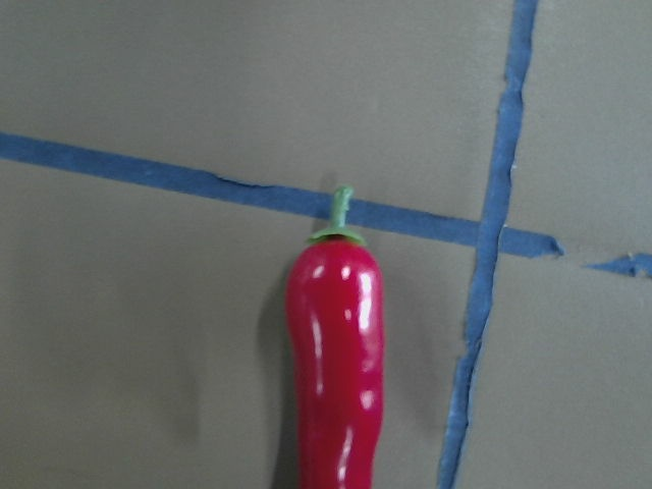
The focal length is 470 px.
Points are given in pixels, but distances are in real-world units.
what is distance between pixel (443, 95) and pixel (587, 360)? About 11.7 cm.
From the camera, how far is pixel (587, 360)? About 18.2 cm.
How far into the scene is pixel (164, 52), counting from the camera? About 18.6 cm.
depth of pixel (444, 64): About 18.8 cm.
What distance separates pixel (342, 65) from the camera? About 18.7 cm.
